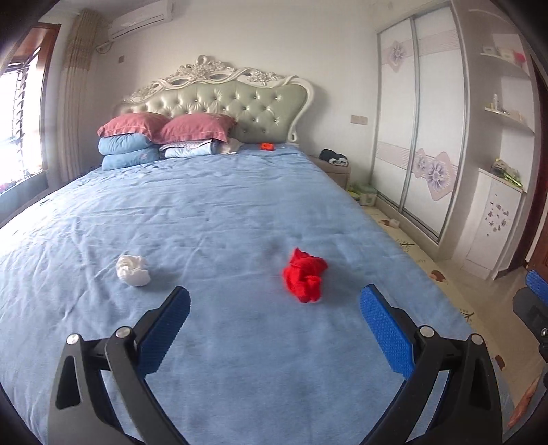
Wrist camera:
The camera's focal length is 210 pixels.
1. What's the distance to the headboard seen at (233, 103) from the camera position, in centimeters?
165.1 centimeters
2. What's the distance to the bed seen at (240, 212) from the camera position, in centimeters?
52.6 centimeters
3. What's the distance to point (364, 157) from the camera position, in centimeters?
207.5 centimeters
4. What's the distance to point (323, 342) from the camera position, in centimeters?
20.8 centimeters
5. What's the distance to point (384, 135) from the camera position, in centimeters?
178.9 centimeters
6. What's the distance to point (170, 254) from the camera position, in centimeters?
35.7 centimeters
